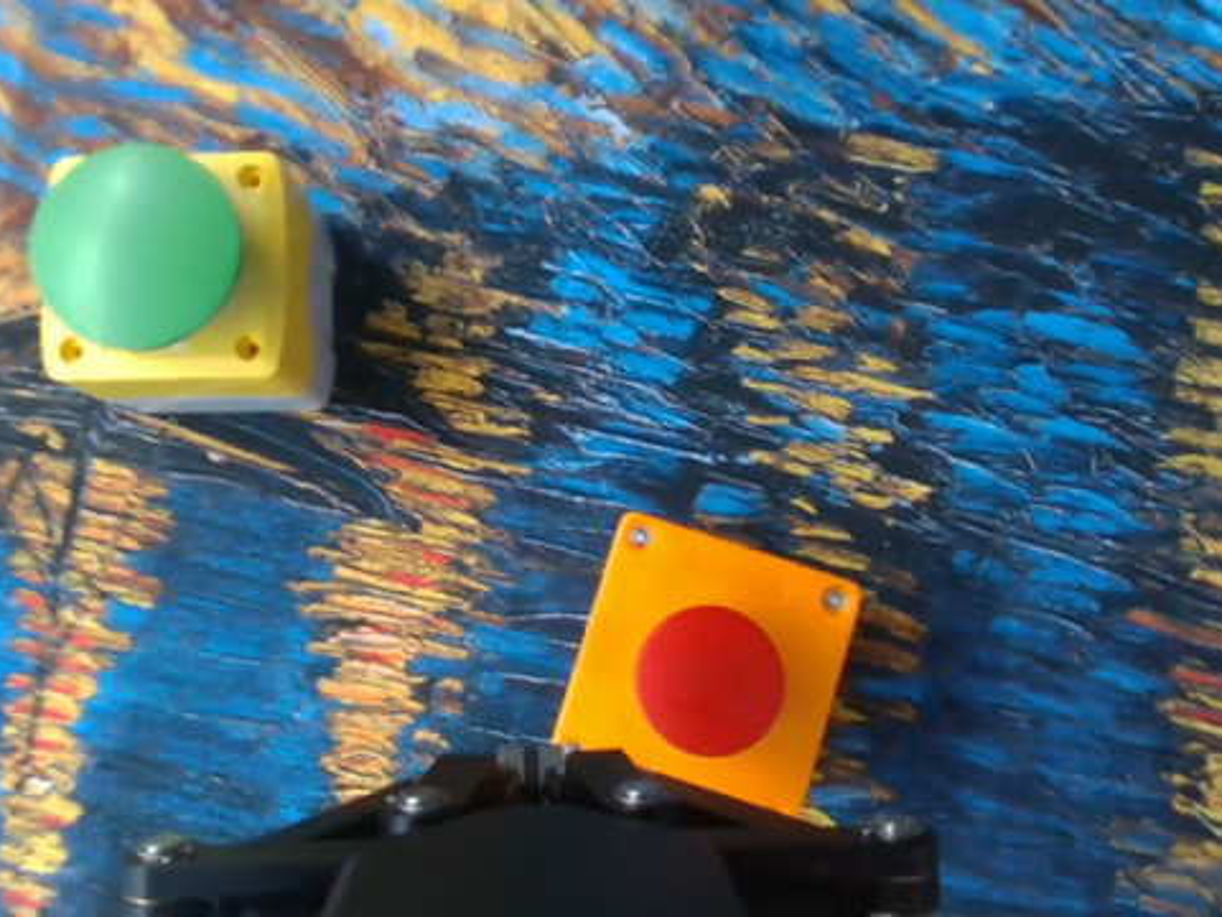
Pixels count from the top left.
The width of the large green button is 58 mm.
